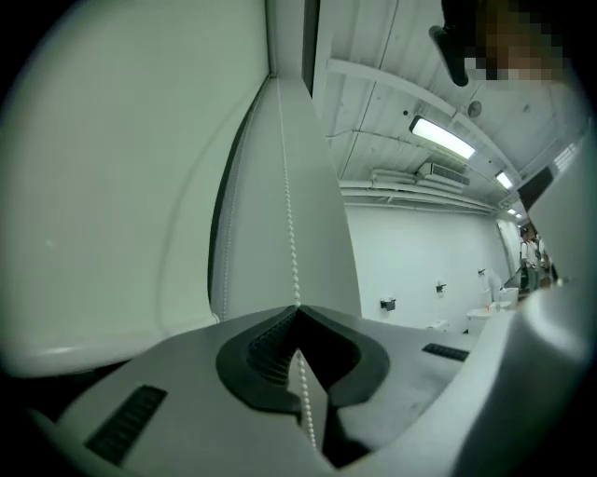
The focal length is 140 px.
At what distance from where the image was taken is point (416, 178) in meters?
1.73

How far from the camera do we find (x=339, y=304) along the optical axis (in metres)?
0.20

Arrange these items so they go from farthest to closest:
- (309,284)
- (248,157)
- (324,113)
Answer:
(324,113) > (248,157) > (309,284)

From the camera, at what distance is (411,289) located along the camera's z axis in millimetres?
1650

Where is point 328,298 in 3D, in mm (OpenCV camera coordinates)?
(46, 93, 203)

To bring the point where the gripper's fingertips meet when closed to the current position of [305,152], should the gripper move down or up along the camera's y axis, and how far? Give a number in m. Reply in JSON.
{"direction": "up", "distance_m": 0.265}

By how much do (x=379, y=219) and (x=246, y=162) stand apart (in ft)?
7.21

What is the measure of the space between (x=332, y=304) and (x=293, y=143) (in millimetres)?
377

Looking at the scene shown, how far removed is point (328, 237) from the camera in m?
0.24

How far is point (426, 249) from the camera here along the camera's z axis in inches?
73.00

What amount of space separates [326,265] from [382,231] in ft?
6.98

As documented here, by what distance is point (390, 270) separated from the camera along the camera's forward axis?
1.75m

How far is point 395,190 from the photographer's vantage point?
69.43 inches

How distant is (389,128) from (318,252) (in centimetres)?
190.9

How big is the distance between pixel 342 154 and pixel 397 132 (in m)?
0.74

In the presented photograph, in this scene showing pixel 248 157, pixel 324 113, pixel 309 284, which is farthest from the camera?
pixel 324 113

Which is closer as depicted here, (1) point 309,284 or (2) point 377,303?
(1) point 309,284

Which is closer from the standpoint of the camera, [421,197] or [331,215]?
[331,215]

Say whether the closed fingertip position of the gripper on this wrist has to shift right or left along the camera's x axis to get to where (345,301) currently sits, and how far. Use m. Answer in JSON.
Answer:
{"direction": "right", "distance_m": 0.064}

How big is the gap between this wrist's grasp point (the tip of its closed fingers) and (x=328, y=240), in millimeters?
141

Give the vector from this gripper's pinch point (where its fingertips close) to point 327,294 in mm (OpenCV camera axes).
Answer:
(37, 34, 96)

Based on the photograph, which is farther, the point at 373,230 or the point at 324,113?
the point at 373,230

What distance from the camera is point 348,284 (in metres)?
0.21

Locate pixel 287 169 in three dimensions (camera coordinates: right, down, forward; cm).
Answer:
(-2.4, -15.5, 29.5)

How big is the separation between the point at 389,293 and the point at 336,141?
80.86 inches

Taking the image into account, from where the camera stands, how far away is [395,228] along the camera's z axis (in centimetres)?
196.6

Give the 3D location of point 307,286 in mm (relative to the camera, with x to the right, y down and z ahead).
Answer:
(14, 76, 213)
